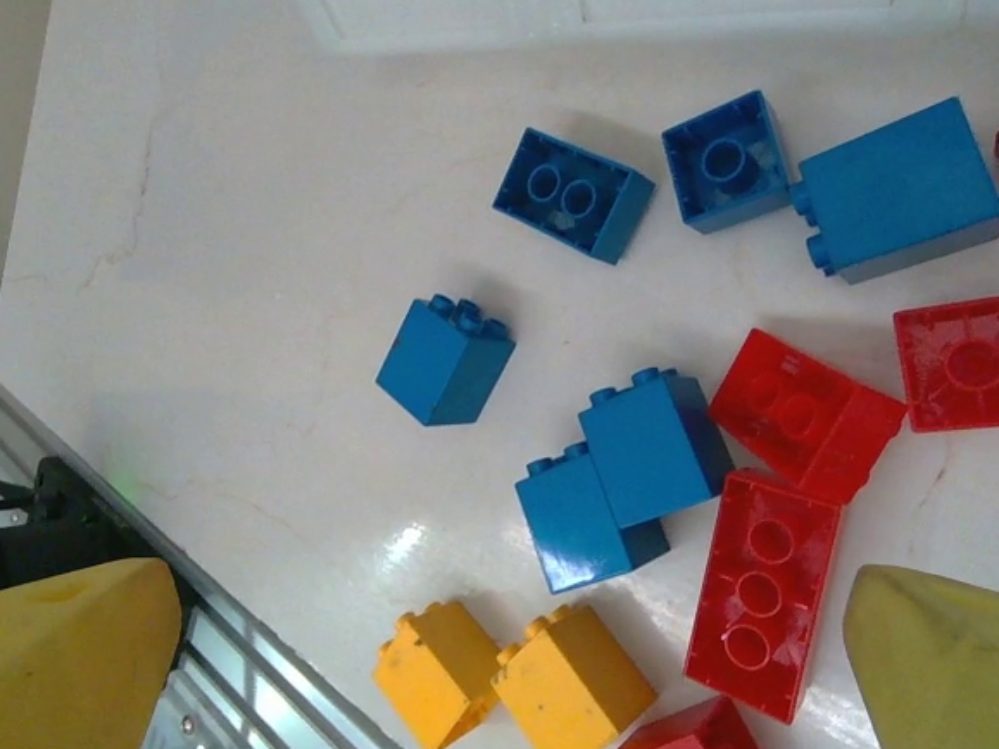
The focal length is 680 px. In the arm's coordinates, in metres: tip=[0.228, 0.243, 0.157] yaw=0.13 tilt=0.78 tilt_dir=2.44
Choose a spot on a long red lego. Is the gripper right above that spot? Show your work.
Long red lego: pixel (768, 568)
Going straight down, the gripper lands at: (746, 498)
Error right in the image ~ 0.005 m
Error up in the image ~ -0.020 m
Image right, in the arm's axes = (cos(yaw), sin(yaw)) = (cos(0.13), sin(0.13)) = (0.992, 0.130)
Image up, in the arm's axes = (-sin(yaw), cos(yaw)) = (-0.130, 0.992)
Move = error right * image right + error up * image up = 0.005 * (0.992, 0.130) + (-0.020) * (-0.130, 0.992) = (0.008, -0.019) m
New position = tip + move = (0.228, 0.243) + (0.008, -0.019) = (0.236, 0.224) m
Distance to move = sqrt(0.008**2 + (-0.019)**2) = 0.021 m
Lined up (within 0.02 m)? 0.021 >= 0.02, so no
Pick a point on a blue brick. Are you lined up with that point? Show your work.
Blue brick: pixel (580, 197)
Going straight down, the gripper lands at: (746, 498)
Error right in the image ~ -0.056 m
Error up in the image ~ 0.099 m
Image right, in the arm's axes = (cos(yaw), sin(yaw)) = (cos(0.13), sin(0.13)) = (0.992, 0.130)
Image up, in the arm's axes = (-sin(yaw), cos(yaw)) = (-0.130, 0.992)
Move = error right * image right + error up * image up = -0.056 * (0.992, 0.130) + 0.099 * (-0.130, 0.992) = (-0.068, 0.091) m
New position = tip + move = (0.228, 0.243) + (-0.068, 0.091) = (0.160, 0.334) m
Distance to move = sqrt((-0.068)**2 + 0.091**2) = 0.114 m
Lined up (within 0.02 m)? 0.114 >= 0.02, so no
